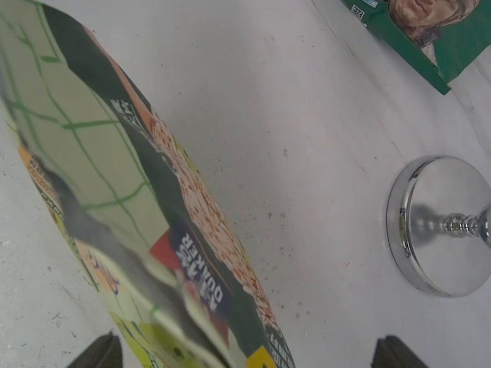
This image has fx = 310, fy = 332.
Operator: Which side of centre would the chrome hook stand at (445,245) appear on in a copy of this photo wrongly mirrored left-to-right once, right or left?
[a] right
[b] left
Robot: b
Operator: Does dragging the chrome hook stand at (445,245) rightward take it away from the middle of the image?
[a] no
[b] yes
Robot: b
